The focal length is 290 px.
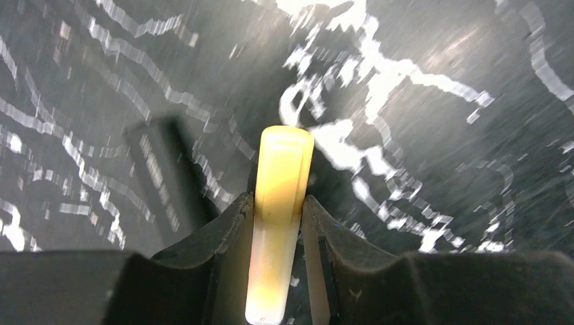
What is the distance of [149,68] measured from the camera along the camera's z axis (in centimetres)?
13.3

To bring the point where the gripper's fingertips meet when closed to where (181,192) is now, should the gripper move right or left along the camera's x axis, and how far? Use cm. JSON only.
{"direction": "left", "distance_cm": 4.7}

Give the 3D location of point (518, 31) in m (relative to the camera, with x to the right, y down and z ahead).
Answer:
(0.095, -0.054, 0.116)

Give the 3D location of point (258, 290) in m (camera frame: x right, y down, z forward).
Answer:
(-0.012, 0.065, 0.152)

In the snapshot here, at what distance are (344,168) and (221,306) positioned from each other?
0.09 meters

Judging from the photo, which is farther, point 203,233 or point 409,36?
point 409,36

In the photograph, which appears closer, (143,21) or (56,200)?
(143,21)

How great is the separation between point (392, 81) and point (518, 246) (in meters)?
0.11

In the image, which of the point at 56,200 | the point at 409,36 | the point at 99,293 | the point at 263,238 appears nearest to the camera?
the point at 99,293

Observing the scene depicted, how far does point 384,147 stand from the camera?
138mm

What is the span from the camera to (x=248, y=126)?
13.9 cm

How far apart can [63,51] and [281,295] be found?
15.9 cm

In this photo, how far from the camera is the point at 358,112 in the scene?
0.13 m

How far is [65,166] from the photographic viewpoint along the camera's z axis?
155mm

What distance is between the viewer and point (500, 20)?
0.12 meters

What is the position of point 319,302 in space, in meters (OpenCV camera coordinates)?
(0.011, 0.039, 0.082)

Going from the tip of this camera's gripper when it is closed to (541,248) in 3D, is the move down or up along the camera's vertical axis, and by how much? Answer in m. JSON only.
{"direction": "down", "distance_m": 0.026}

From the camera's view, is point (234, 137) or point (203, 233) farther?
point (234, 137)

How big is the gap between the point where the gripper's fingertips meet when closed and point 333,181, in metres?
0.03

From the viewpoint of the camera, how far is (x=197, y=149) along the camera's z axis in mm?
146

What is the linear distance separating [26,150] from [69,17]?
0.08 metres

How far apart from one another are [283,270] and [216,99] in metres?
0.09

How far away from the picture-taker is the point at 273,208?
0.14 meters

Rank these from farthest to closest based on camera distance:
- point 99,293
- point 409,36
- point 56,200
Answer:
point 56,200
point 409,36
point 99,293

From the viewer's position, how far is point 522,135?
0.13m

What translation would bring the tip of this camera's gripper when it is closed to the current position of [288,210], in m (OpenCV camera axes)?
(0.005, 0.003, -0.014)

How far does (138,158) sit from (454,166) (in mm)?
152
